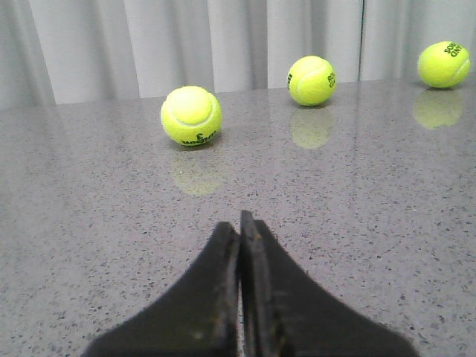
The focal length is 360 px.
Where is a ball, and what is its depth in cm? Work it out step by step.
Position in the image: (190, 111)
Endpoints: (161, 116), (221, 116)
Size in pixels = 221 - 161 = 60 px
Physical size: about 6.6 cm
Depth = focal length * physical size / size in pixels = 360 * 6.6 / 60 = 39.6 cm
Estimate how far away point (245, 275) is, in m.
0.105
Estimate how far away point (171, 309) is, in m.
0.069
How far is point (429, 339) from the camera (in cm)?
17.0
